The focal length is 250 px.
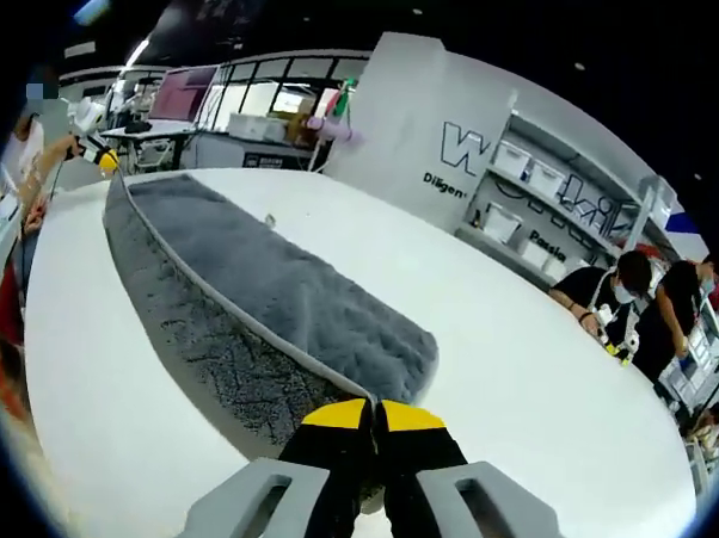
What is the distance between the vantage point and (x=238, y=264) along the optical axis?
30.0 centimetres

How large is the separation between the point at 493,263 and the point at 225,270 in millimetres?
904

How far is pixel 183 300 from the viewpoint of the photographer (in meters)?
0.20

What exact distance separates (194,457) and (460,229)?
2683mm

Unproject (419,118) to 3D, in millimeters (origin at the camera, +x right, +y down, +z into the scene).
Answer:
(637, -1656, 2349)

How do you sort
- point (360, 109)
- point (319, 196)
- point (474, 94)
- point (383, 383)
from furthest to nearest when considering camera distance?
1. point (360, 109)
2. point (474, 94)
3. point (319, 196)
4. point (383, 383)

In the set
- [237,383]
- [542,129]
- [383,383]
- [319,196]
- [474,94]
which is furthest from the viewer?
[474,94]

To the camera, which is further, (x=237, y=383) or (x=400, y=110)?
(x=400, y=110)

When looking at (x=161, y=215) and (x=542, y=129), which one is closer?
(x=161, y=215)

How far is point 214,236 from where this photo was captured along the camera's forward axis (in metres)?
0.33

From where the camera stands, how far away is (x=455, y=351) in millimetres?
302

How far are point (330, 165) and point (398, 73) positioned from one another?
4.594ft

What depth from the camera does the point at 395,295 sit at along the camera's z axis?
38.1 centimetres

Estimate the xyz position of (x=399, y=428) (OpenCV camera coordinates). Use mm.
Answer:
(15, 59, 79)

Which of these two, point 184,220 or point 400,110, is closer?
point 184,220

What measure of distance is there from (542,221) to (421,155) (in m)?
1.48

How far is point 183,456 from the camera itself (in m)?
0.10

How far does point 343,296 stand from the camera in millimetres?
317

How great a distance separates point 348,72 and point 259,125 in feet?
6.72

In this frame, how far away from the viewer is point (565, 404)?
0.26 metres

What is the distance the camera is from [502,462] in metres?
0.16

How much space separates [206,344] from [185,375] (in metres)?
0.03

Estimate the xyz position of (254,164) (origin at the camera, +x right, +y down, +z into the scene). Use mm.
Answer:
(-1014, -1032, 2155)
